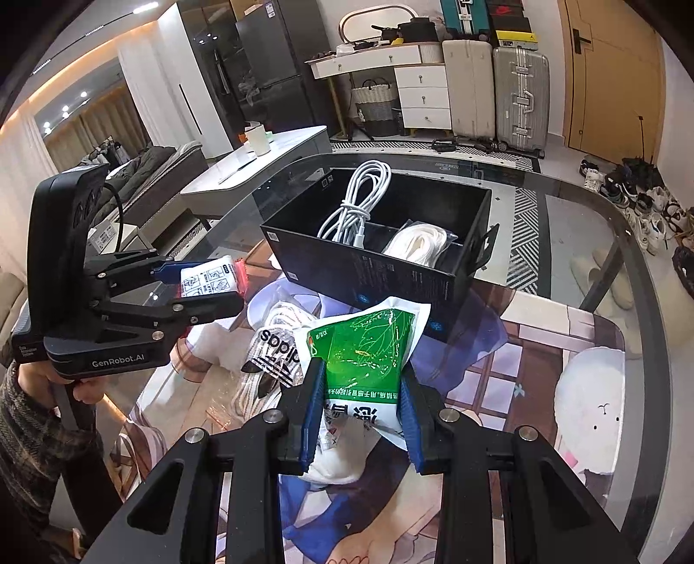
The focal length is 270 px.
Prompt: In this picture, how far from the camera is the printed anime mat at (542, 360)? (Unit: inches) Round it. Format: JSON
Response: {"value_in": 7}

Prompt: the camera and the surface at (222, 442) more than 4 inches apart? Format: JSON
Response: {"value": false}

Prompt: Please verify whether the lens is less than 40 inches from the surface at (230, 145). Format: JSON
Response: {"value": false}

